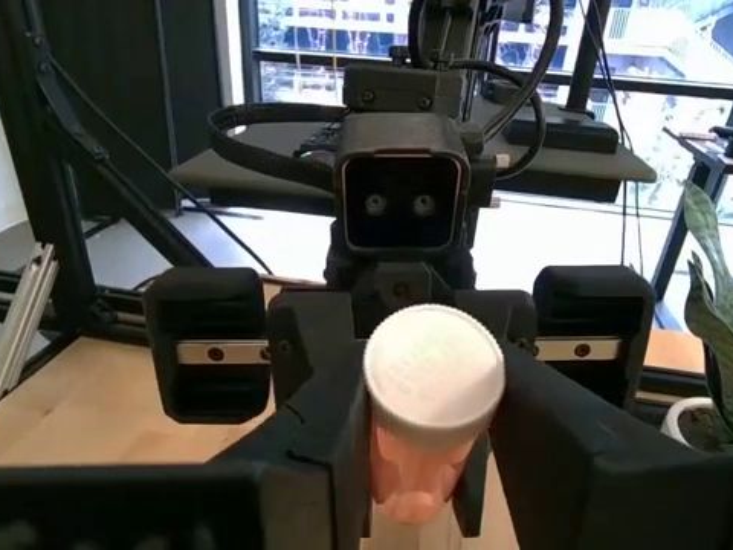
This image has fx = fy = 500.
Prompt: Which sits further from the lens, the point at (51,95) or the point at (648,509)?
Response: the point at (51,95)

Prompt: Which sits further from the lens, the point at (451,214) or the point at (684,367)?
Response: the point at (684,367)

Prompt: Which sits further from the lens, the point at (243,42) or the point at (388,174)?
Response: the point at (243,42)

Prompt: What's the range from the camera to the point at (81,242)?
Response: 50.4 cm

Prompt: Compute the norm of the vector from the point at (388,174) to the point at (243,42).
Response: 350.2 cm

Prompt: Give an estimate of the distance between the point at (684,367) and the point at (81,242).
Response: 63.7 cm

Prompt: Report the point-to-point distance between the point at (51,95) and the point at (648,509).
Response: 51.9 cm

